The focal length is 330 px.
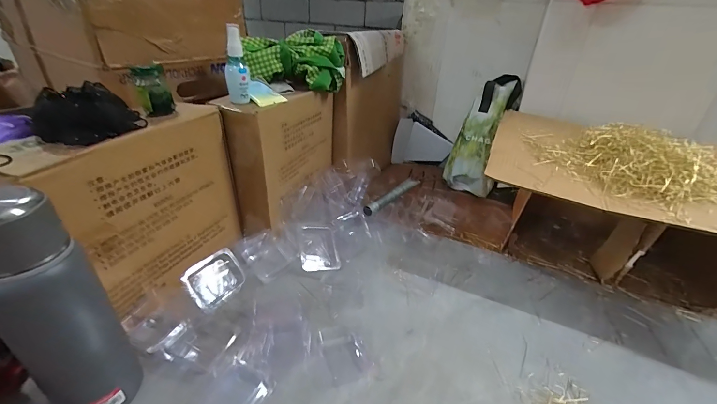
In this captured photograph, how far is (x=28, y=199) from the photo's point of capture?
27.6 cm

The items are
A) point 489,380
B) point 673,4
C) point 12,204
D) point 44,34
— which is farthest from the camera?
point 44,34

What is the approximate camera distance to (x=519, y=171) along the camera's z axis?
54.8cm

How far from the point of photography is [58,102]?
396mm

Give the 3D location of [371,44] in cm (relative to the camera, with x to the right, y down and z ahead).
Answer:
(3.0, -36.6, 76.2)

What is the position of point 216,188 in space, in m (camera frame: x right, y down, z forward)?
(-0.250, -0.024, 0.576)

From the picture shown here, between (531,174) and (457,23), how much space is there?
0.565m

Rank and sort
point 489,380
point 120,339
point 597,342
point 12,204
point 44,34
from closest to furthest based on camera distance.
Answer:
point 12,204 → point 120,339 → point 489,380 → point 597,342 → point 44,34

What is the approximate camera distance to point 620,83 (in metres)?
0.718

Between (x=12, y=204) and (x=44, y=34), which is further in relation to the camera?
(x=44, y=34)

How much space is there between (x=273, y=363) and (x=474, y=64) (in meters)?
0.903

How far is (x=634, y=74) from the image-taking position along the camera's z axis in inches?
27.69

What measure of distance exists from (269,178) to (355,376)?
0.357 meters

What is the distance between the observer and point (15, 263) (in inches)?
12.05

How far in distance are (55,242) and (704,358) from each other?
0.862 m

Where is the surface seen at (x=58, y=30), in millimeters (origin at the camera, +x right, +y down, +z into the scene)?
(-684, -389, 747)

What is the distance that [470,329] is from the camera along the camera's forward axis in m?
0.517

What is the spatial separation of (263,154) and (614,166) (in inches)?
23.01

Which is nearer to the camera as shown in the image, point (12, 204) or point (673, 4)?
point (12, 204)

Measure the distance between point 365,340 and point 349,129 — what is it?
0.508 metres

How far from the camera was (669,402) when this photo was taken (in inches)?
17.06

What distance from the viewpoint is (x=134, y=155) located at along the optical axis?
424 mm

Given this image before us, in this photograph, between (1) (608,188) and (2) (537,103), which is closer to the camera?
(1) (608,188)
